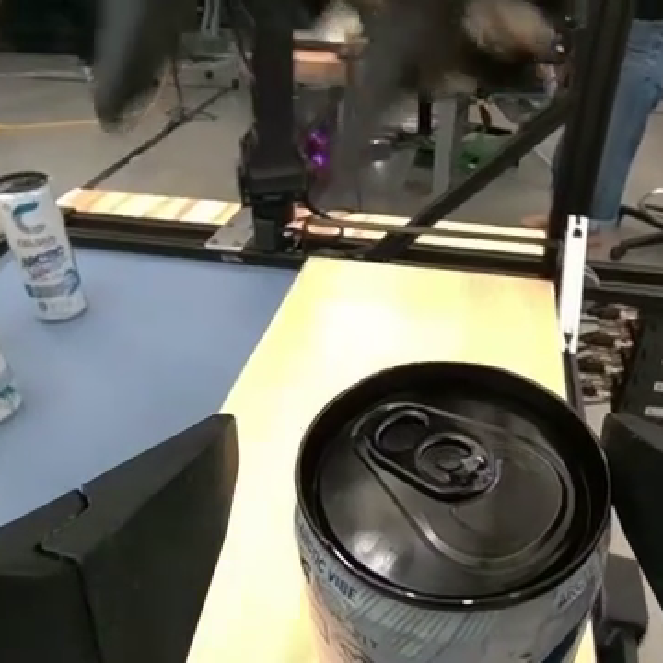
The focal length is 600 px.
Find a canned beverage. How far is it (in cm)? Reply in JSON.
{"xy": [34, 221], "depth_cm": 60.7}
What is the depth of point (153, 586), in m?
0.074
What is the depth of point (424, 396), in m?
0.122
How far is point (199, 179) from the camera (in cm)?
284.7
